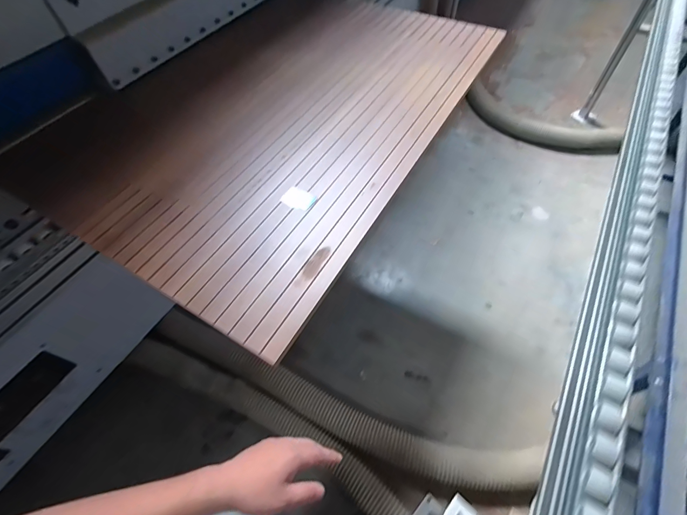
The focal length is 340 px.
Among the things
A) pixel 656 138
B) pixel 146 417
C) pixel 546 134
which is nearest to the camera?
pixel 656 138

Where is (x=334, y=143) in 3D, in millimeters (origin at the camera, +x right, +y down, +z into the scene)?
(-19, -248, 743)

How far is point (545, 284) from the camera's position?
1.461 meters

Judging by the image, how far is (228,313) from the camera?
537 millimetres

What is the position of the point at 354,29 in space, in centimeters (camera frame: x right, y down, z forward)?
(3.3, -69.9, 104.0)

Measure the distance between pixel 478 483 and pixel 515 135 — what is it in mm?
1918

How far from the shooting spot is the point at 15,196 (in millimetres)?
813

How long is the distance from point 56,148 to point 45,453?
1.004 metres

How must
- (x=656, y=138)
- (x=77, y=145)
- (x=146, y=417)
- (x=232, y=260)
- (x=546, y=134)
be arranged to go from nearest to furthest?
(x=232, y=260)
(x=656, y=138)
(x=77, y=145)
(x=146, y=417)
(x=546, y=134)

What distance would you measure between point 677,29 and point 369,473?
165.8cm

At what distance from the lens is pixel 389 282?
156.9cm

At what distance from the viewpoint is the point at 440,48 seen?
953 mm

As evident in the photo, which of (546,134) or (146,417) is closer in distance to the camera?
(146,417)

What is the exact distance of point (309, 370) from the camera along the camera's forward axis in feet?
4.456

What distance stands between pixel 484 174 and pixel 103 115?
1718 millimetres

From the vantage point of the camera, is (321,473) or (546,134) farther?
(546,134)

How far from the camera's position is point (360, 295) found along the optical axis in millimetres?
1520

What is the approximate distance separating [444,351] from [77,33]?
1.498 m

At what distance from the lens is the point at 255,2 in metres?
1.120

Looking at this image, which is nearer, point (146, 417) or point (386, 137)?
point (386, 137)

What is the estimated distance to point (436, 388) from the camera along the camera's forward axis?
1316 millimetres

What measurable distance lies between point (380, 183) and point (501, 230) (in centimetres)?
121.5

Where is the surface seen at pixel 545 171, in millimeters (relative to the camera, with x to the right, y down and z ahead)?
(1127, -478, 1904)
